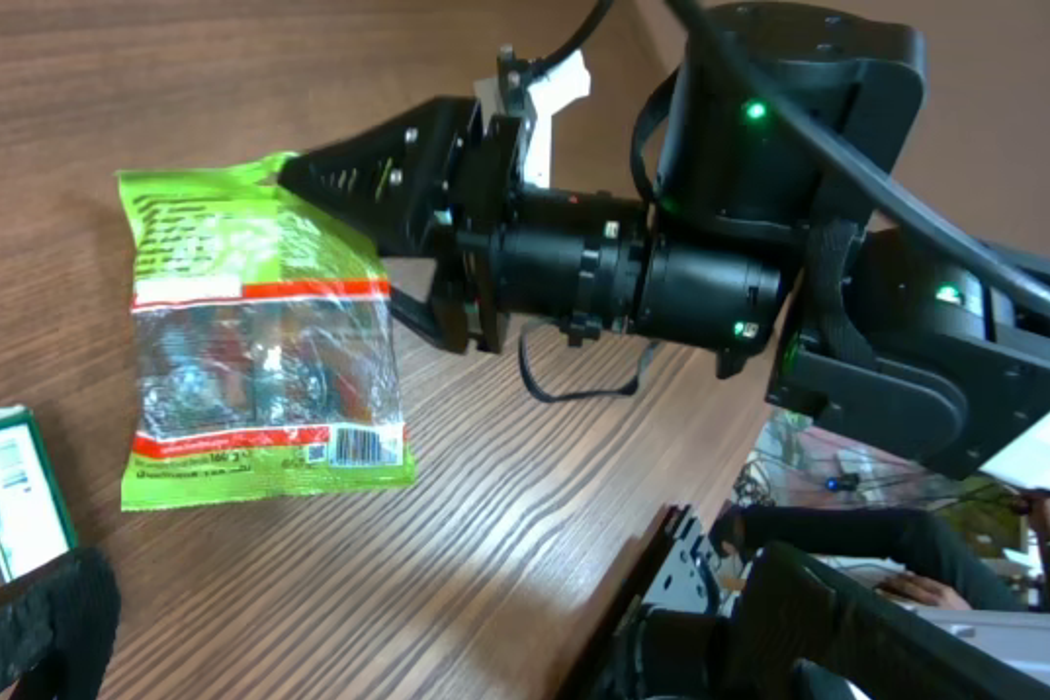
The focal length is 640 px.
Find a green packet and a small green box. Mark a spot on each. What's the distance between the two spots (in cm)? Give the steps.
Green packet: pixel (280, 266), depth ≈ 27.7 cm
Small green box: pixel (0, 440), depth ≈ 24.0 cm
Gap in the image plane ≈ 12.1 cm
Depth gap = 27.7 - 24.0 = 3.7 cm
Total distance = sqrt(gap in the image plane^2 + depth gap^2) = sqrt(12.1^2 + 3.7^2) = 12.7 cm
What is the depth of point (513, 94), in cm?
28.9
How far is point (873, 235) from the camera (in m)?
0.238
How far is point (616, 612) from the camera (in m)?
0.509
